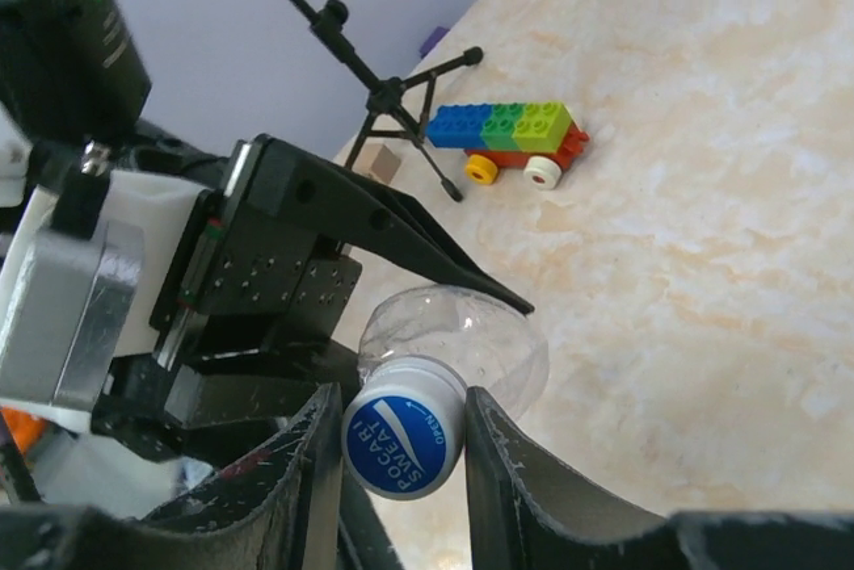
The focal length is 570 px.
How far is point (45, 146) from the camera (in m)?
0.12
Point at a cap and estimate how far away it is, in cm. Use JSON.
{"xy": [404, 414], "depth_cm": 12.9}
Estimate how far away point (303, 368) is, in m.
0.22
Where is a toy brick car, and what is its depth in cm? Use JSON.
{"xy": [525, 137], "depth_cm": 42.4}
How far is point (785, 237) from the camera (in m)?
0.33
